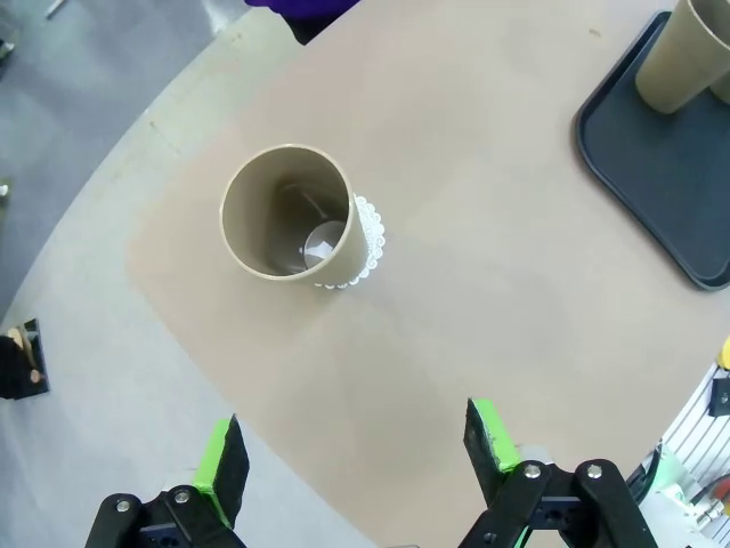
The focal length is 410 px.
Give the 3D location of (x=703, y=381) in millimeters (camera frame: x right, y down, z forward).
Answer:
(525, 151, 459)

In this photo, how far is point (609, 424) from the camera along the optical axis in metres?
0.348

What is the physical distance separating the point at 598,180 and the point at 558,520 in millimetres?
384

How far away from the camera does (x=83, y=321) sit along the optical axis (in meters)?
1.327

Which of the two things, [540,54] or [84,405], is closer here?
[540,54]

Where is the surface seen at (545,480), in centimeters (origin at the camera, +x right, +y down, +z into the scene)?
(5.1, 5.3, 9.5)

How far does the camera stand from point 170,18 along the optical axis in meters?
1.486

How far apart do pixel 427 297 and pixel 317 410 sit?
0.491 feet

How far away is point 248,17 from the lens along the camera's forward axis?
142.0cm

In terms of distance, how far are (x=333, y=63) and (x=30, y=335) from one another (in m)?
1.707

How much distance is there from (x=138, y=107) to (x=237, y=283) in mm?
1462

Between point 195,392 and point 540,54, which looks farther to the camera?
point 195,392

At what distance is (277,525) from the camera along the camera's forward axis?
3.869 ft

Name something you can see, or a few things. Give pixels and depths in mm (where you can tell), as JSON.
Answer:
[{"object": "table", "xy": [479, 228], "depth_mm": 382}, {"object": "coaster", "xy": [372, 241]}]

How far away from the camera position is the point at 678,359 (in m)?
0.344

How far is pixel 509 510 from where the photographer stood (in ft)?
0.275

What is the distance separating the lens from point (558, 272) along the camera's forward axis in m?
0.370

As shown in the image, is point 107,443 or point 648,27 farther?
point 107,443
